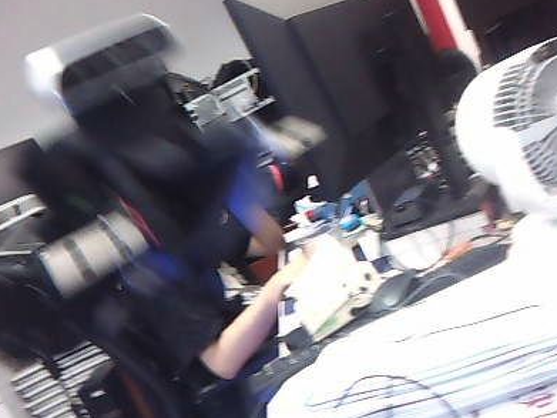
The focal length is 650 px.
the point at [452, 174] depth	129.1 cm.
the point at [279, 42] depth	93.4 cm.
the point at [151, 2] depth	325.3 cm.
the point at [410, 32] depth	126.5 cm.
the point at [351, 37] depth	111.3 cm.
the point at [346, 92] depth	107.7 cm.
